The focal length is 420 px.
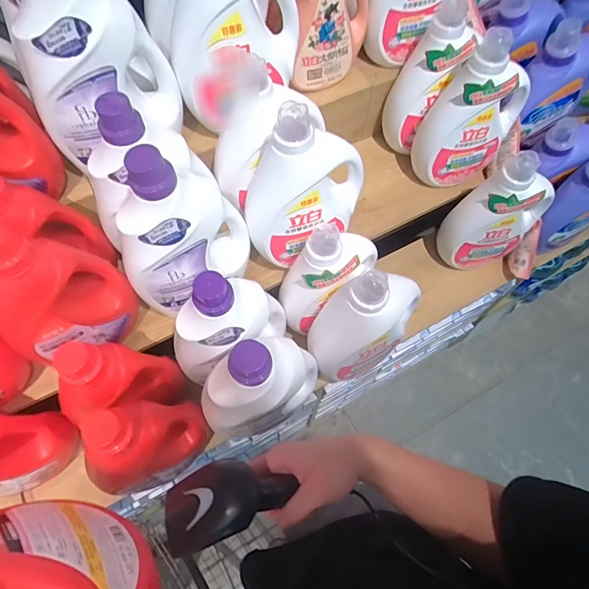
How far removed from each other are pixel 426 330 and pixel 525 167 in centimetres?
43.4

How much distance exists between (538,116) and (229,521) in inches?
40.74

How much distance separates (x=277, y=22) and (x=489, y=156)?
21.57 inches

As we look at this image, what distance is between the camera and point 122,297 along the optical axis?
2.378 feet

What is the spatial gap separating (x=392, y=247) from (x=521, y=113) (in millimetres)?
431

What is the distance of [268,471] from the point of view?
0.445 metres

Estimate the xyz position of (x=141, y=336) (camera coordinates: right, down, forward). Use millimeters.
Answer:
(-294, 80, 799)

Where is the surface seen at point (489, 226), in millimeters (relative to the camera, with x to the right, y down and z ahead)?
(412, -144, 882)

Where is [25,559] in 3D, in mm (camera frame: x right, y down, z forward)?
(-251, 246, 388)

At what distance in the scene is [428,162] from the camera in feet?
3.047

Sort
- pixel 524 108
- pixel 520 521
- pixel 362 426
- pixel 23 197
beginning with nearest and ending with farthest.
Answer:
pixel 520 521, pixel 23 197, pixel 524 108, pixel 362 426

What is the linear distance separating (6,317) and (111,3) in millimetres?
455

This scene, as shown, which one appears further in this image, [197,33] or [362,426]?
[362,426]

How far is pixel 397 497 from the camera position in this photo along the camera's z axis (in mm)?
442

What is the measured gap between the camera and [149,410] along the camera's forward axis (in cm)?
61.4

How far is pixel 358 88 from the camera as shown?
0.945 meters

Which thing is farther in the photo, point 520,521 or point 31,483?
point 31,483

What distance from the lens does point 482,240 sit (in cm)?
92.4

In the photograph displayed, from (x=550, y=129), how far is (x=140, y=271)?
3.021 ft

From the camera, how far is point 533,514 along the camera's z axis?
0.384 m

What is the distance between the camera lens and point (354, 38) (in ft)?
2.885

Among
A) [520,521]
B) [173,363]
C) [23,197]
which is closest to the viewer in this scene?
[520,521]
